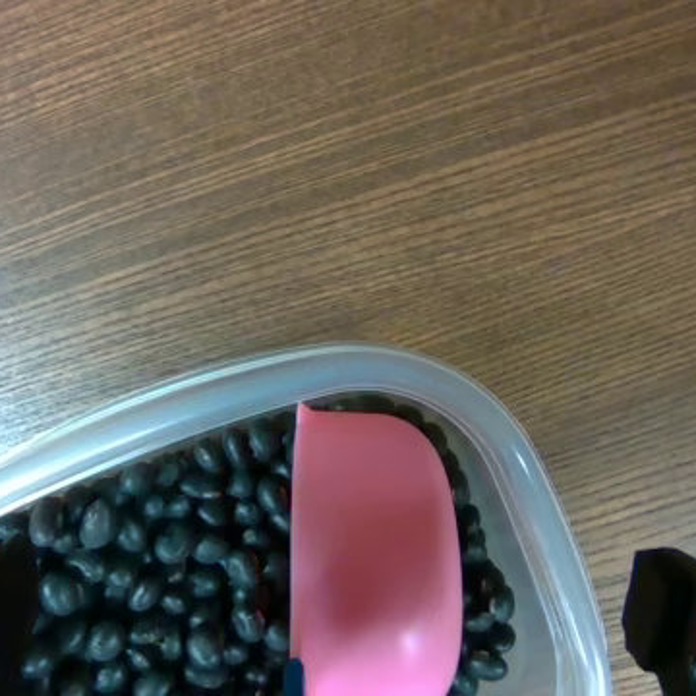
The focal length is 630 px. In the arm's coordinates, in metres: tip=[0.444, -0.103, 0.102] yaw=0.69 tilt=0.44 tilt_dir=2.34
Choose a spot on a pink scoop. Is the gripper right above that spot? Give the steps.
Pink scoop: pixel (376, 540)
Going straight down, the gripper lands at: (348, 514)
Error right in the image ≈ 0.006 m
Error up in the image ≈ -0.006 m
Image right, in the arm's axes = (cos(yaw), sin(yaw)) = (cos(0.69), sin(0.69)) = (0.771, 0.637)
Image up, in the arm's axes = (-sin(yaw), cos(yaw)) = (-0.637, 0.771)
Move = error right · image right + error up · image up = 0.006 · (0.771, 0.637) + (-0.006) · (-0.637, 0.771) = (0.008, -0.001) m
New position = tip + move = (0.444, -0.103) + (0.008, -0.001) = (0.452, -0.104) m
Distance to move = √(0.008² + (-0.001)²) = 0.008 m
Lined up (within 0.02 m)? 0.008 < 0.02, so yes
